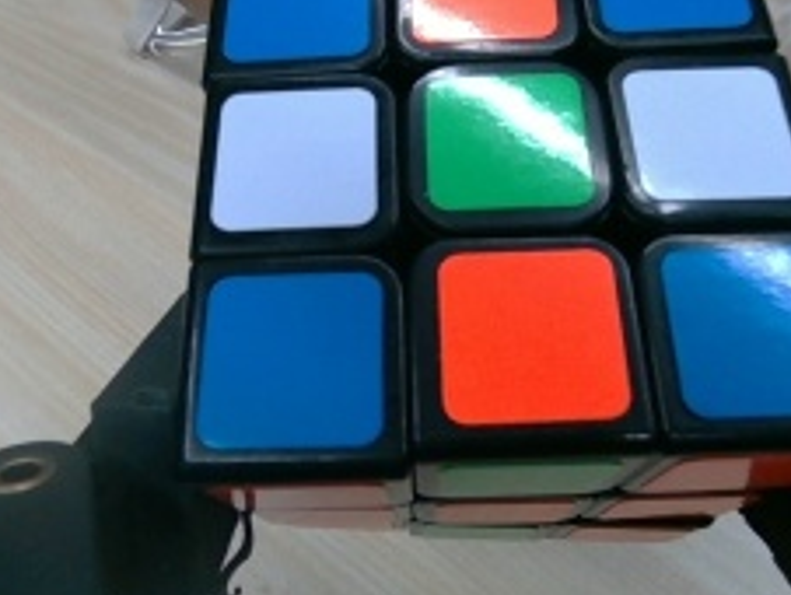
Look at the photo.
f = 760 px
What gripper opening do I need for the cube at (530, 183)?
roughly 1.9 cm

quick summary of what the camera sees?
A close view of a black-framed puzzle cube with blue, white, red and green stickers, with dark gripper parts at the edges and a pale wood-look surface behind.

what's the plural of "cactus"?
Cacti or cactuses

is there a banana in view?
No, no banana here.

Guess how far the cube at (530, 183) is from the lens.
The depth is 7.3 cm.

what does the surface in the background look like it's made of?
It looks like pale wood or a wood-grain laminate.

